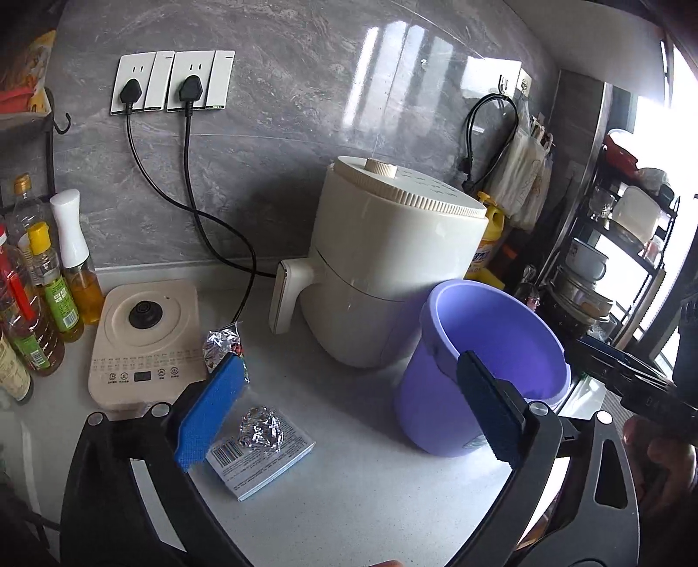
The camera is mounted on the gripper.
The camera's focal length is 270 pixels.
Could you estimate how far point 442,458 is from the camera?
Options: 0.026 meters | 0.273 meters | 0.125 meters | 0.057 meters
0.273 meters
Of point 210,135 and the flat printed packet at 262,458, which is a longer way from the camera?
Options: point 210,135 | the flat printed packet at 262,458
point 210,135
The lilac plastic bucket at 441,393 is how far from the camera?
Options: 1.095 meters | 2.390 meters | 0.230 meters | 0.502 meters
0.230 meters
